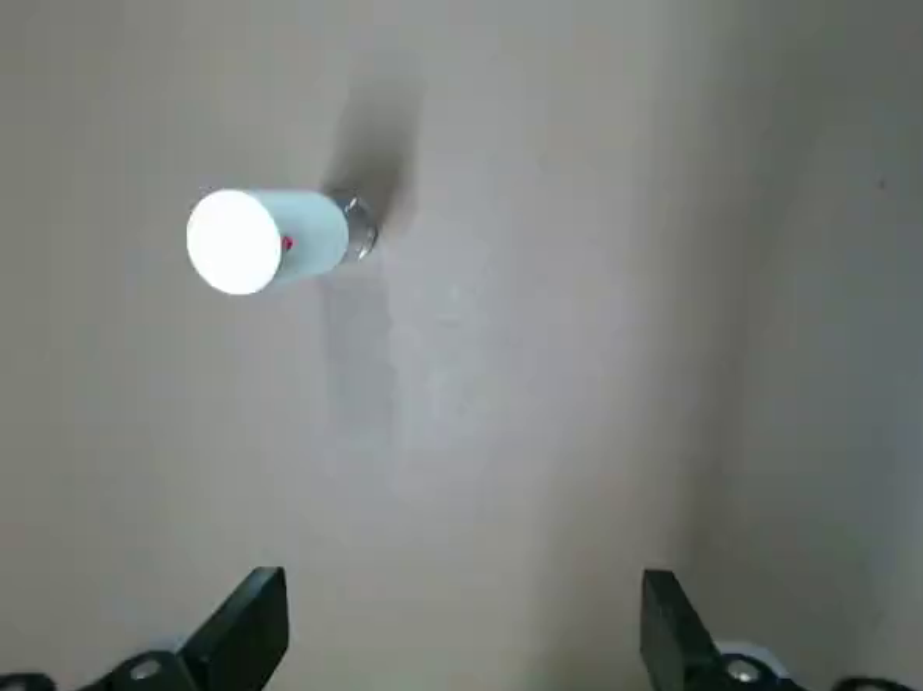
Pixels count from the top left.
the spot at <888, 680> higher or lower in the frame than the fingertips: lower
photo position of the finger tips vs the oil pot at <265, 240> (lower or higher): lower
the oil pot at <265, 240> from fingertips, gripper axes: left: 13 centimeters, up: 11 centimeters and forward: 21 centimeters
